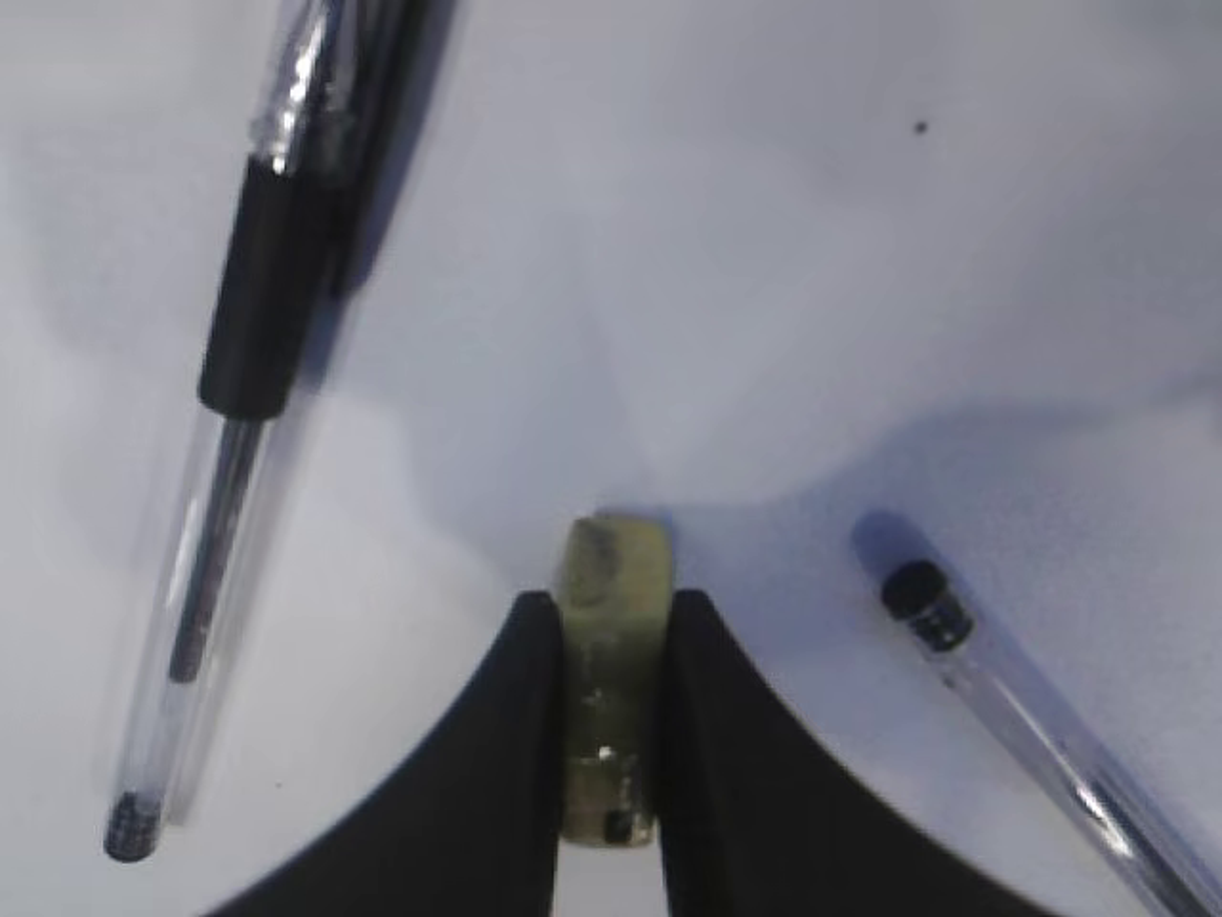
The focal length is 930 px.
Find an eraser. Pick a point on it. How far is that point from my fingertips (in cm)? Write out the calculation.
Where the fingertips would meet: pixel (605, 619), depth ≈ 12.1 cm
Eraser: pixel (615, 650), depth ≈ 10.3 cm
Forward = object depth - fingertip depth = 10.3 - 12.1 = -1.8 cm
Right of the fingertips ≈ 0.1 cm
Down from the fingertips ≈ -0.1 cm
Total distance = √(forward² + right² + down²) = √((-1.8)² + 0.1² + (-0.1)²) = 1.8 cm
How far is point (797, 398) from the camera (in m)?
0.112
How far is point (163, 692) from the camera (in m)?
0.140
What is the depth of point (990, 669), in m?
0.123
